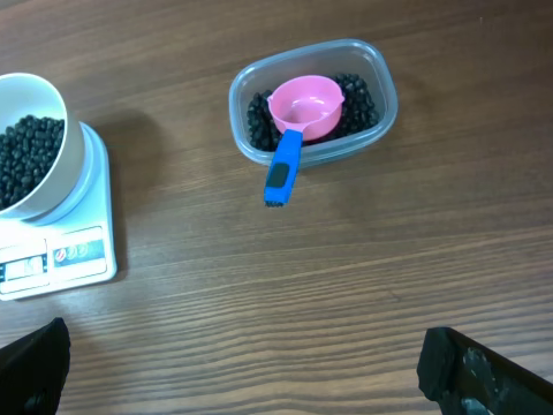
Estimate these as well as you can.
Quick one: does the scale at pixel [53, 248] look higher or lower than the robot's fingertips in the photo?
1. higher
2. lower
1. higher

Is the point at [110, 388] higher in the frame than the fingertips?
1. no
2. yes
1. no

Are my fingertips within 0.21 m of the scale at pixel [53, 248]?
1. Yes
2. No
2. No

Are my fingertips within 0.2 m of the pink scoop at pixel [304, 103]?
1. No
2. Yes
1. No

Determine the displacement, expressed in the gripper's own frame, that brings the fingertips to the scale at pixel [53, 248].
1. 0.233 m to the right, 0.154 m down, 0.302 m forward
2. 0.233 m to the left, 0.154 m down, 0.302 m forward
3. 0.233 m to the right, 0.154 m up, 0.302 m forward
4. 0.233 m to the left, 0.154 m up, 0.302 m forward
2. 0.233 m to the left, 0.154 m down, 0.302 m forward

